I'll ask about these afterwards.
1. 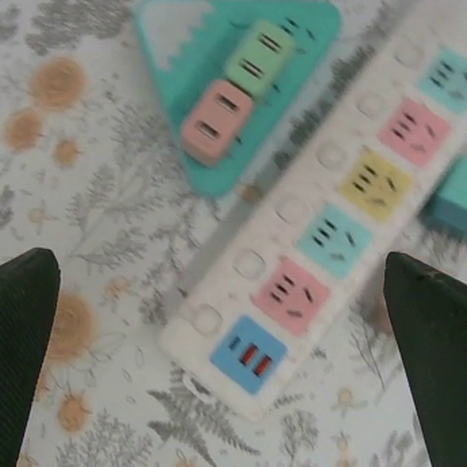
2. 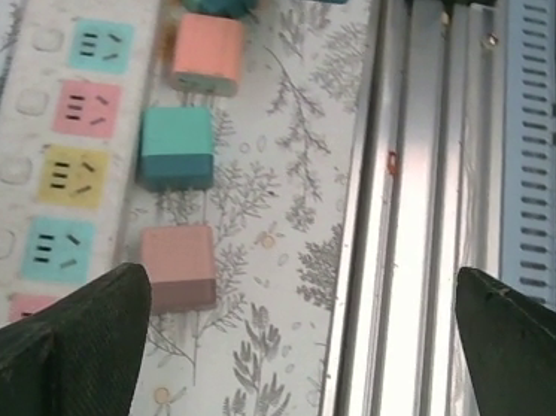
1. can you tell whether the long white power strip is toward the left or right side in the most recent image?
left
